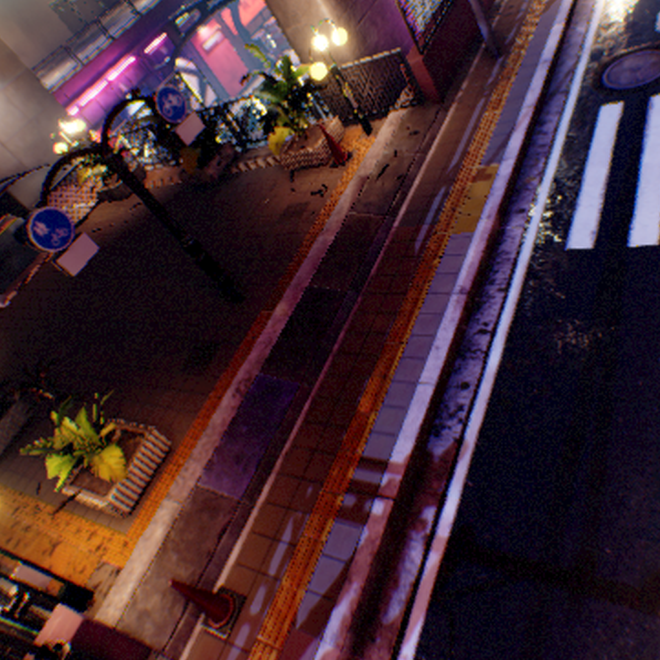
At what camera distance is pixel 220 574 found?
6858 mm

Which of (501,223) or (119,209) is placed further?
(119,209)

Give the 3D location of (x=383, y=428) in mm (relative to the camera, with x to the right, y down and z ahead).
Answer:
(633, 1086, 6880)

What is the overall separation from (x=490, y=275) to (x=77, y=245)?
212 inches

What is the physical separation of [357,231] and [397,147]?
217 centimetres

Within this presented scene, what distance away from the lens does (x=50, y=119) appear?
2381cm

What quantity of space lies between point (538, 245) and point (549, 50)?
5013mm

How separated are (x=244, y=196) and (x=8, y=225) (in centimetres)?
733

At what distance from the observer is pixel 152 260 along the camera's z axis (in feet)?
40.9

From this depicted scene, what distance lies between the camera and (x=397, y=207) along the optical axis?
9.45 meters

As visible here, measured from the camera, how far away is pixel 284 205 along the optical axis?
36.5ft

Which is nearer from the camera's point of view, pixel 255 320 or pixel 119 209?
pixel 255 320

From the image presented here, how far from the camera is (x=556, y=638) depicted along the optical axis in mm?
4961

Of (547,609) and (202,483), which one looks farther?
(202,483)

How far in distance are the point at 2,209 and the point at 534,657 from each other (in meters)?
19.2

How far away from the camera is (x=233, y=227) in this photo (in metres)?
11.6

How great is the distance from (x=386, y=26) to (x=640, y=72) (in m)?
5.69

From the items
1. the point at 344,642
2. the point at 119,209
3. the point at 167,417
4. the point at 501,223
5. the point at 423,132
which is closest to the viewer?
the point at 344,642

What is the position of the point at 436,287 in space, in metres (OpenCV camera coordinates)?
(1.46, -0.61, 7.84)

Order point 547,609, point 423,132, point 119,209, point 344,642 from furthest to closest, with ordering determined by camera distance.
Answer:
point 119,209
point 423,132
point 344,642
point 547,609

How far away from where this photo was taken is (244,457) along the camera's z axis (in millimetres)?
7577

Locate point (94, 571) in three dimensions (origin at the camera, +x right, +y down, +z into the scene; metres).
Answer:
(-2.78, 2.81, 7.63)

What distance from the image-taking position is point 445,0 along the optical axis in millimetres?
10754
